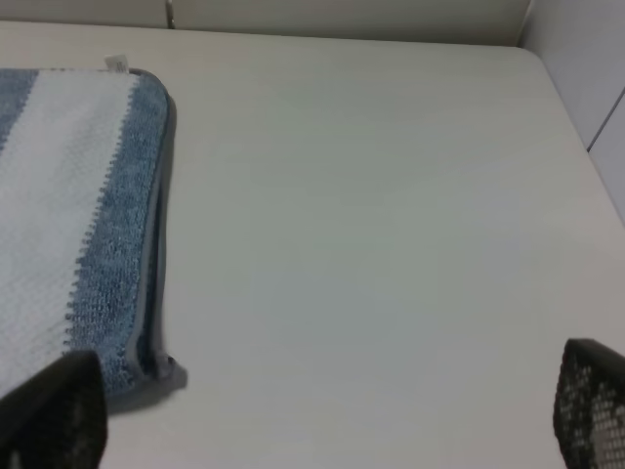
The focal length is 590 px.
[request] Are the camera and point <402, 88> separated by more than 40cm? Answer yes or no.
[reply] yes
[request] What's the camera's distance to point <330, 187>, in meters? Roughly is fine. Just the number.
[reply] 0.52
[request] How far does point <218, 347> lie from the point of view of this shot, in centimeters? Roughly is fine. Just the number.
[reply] 41
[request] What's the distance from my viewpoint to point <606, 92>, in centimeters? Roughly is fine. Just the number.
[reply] 55
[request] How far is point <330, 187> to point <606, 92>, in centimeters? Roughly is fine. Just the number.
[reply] 27
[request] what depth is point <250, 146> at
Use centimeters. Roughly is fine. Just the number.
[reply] 54
